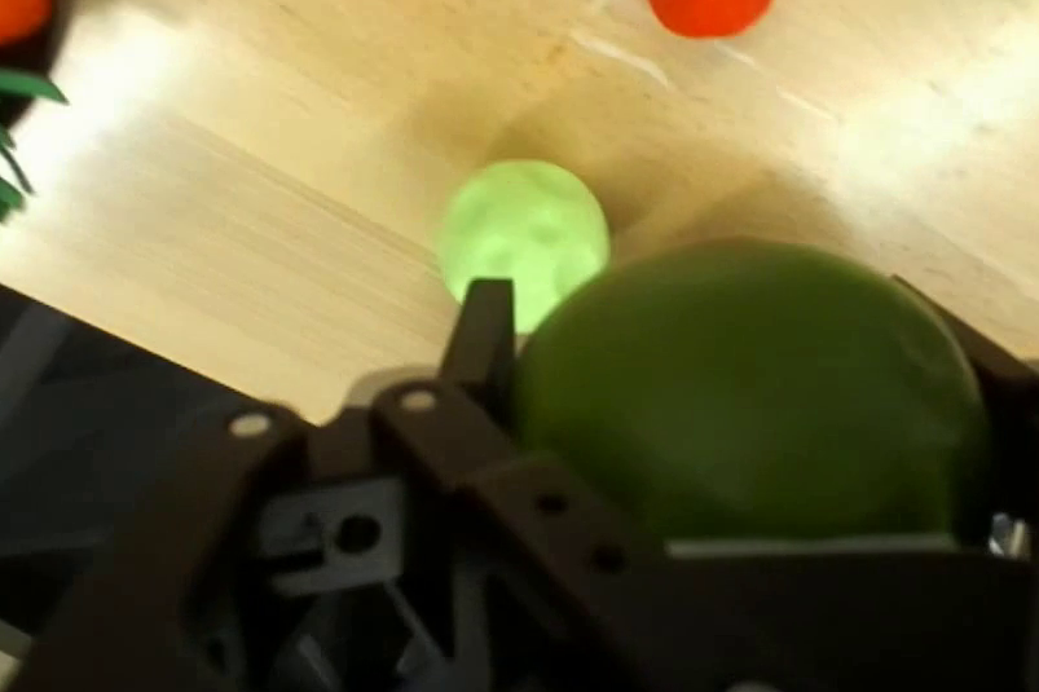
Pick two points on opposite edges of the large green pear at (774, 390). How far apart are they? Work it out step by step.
Real size ≈ 6.2 cm
Opposite edges: (519, 390), (981, 390)
Size in the image = 981 − 519 = 462 px
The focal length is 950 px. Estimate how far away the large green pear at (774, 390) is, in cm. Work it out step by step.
Distance = focal length × real size ÷ size in the image = 950 × 6.2 ÷ 462 = 12.7 cm
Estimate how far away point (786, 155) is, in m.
0.366
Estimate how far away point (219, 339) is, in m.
0.432
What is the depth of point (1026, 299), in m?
0.401
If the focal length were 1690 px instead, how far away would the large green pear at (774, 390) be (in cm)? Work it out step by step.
Distance = focal length × real size ÷ size in the image = 1690 × 6.2 ÷ 462 = 22.7 cm
